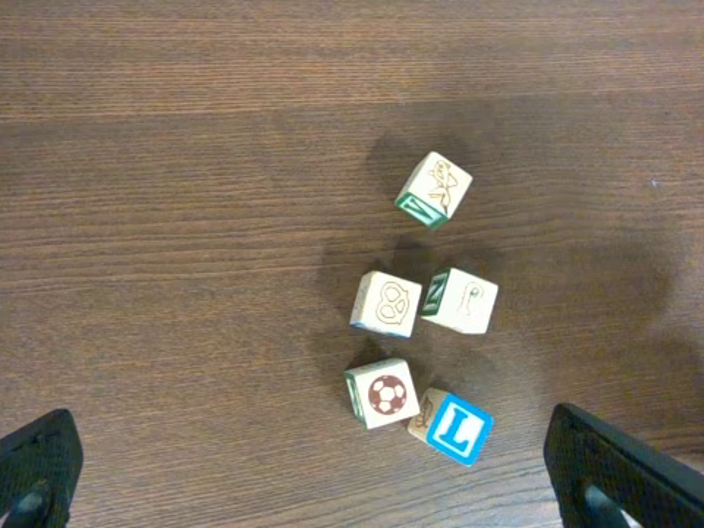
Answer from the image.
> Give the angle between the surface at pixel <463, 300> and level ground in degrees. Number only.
1
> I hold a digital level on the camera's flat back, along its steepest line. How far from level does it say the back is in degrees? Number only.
15
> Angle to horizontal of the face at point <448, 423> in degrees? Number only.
2
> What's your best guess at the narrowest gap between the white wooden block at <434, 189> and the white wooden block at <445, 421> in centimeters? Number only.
9.5
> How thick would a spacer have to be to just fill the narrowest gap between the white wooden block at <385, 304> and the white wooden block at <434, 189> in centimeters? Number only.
4.1
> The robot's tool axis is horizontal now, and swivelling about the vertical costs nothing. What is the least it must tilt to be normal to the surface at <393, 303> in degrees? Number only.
89
